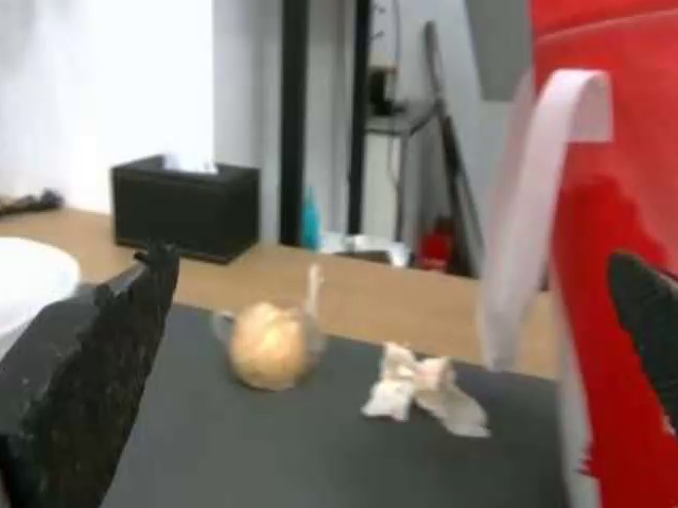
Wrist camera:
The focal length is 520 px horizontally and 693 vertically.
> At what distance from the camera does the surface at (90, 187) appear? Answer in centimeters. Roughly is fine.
Around 98 centimeters.
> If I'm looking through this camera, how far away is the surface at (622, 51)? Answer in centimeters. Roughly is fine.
Estimated at 20 centimeters.
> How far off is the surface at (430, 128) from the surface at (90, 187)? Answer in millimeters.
Somewhere around 2082 millimeters.
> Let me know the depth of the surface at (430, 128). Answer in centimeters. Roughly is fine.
The surface at (430, 128) sits about 278 centimeters away.
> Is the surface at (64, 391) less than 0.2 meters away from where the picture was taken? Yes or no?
yes
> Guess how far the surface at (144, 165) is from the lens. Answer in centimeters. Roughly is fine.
Depth: 82 centimeters.
